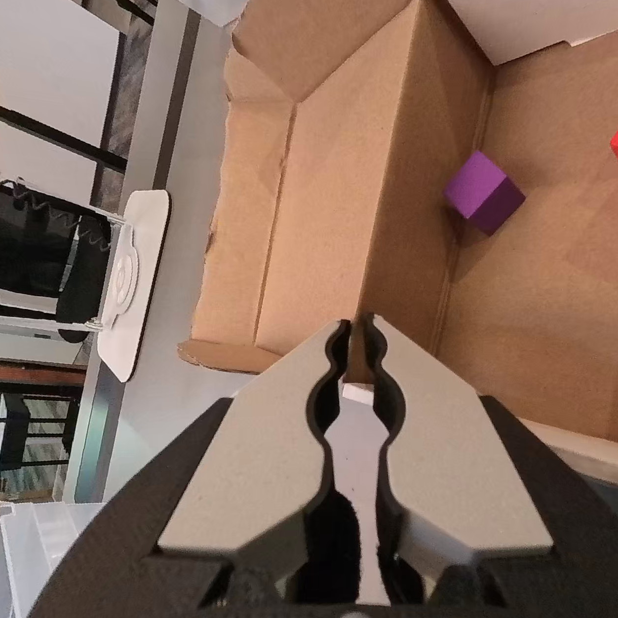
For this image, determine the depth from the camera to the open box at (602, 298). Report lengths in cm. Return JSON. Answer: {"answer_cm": 12.4}
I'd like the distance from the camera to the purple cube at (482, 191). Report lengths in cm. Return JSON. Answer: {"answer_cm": 15.1}
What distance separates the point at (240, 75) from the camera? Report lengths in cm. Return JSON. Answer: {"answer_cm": 24.2}
